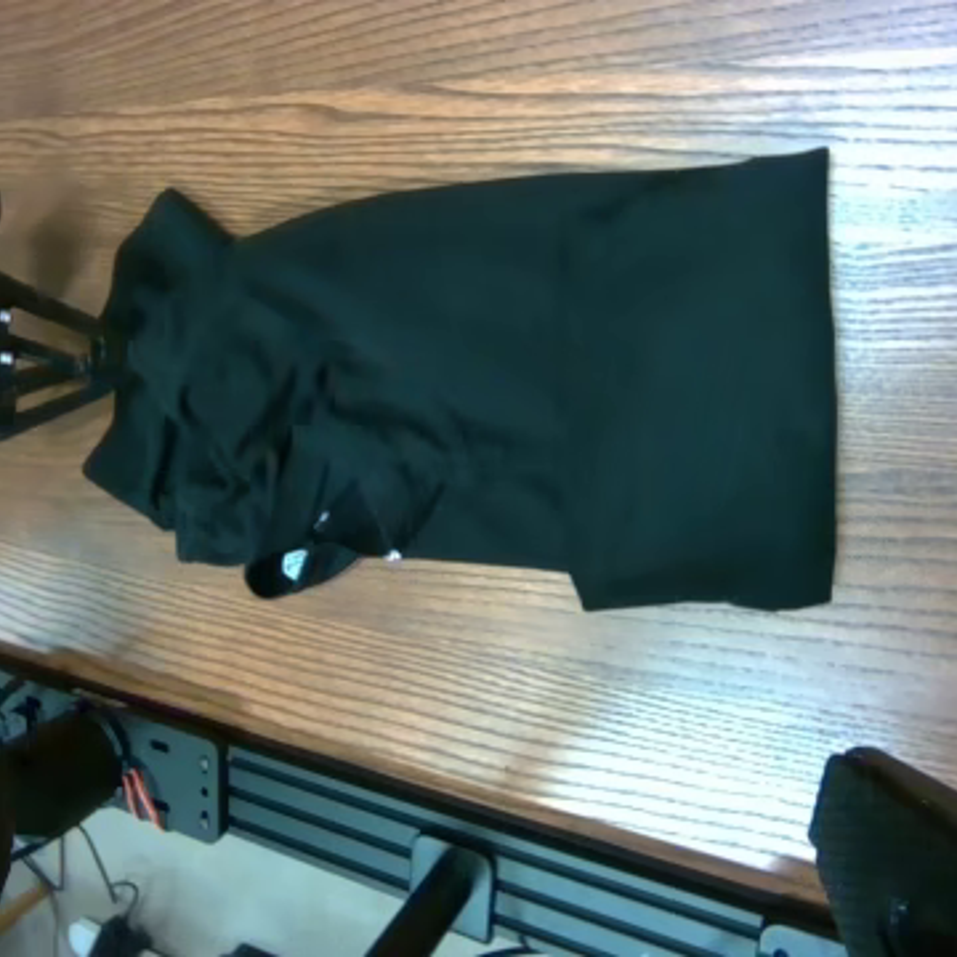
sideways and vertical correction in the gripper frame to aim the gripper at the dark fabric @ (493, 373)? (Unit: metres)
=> It's 0.035 m right and 0.053 m down in the gripper's frame.
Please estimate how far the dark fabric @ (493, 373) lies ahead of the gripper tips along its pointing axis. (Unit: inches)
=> Still 12.4 in.
